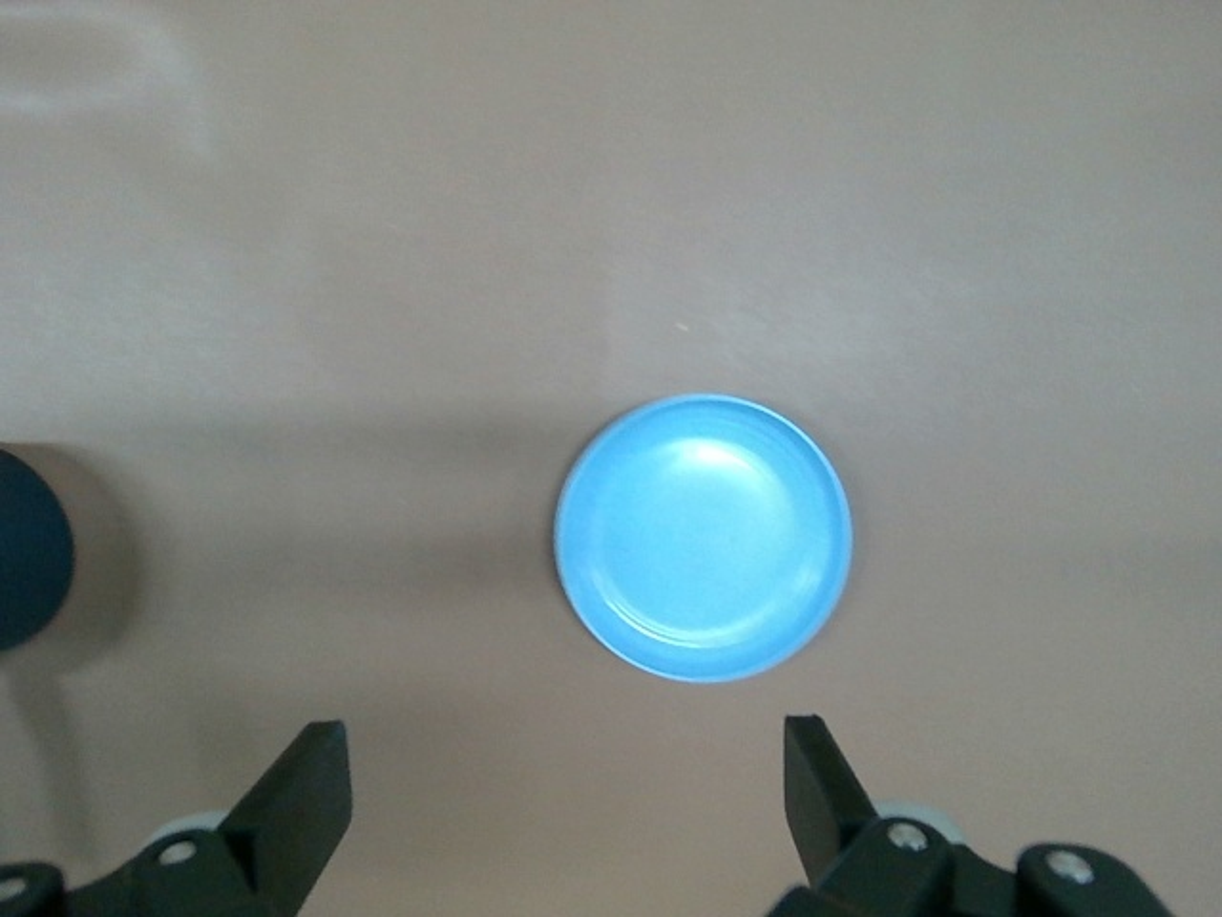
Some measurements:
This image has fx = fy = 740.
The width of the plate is 7.8 inches.
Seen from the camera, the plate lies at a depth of 20.0 inches.
